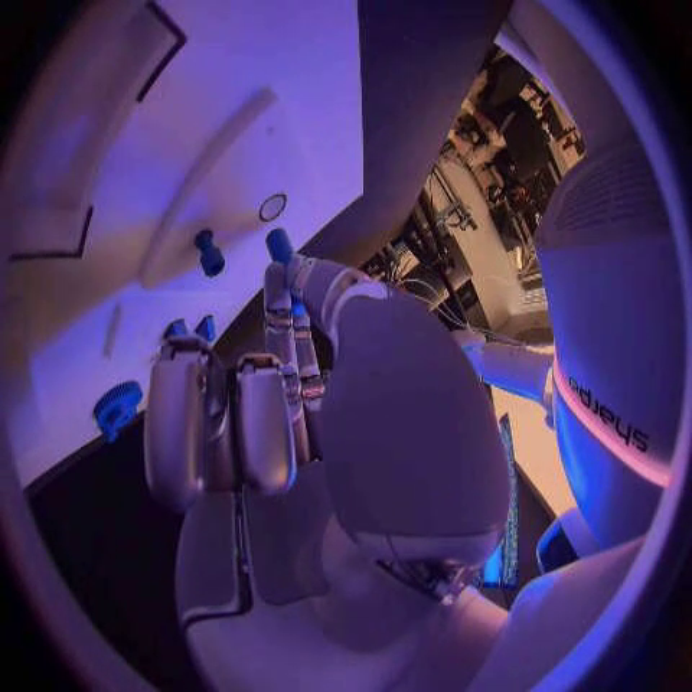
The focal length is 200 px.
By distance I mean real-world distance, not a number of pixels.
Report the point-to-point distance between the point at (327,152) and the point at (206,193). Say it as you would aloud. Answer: Nine centimetres.
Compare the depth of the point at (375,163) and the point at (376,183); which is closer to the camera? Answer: The point at (375,163).
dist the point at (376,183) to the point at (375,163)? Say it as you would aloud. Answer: Five centimetres.
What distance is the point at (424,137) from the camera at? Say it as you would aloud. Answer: Seventeen centimetres.
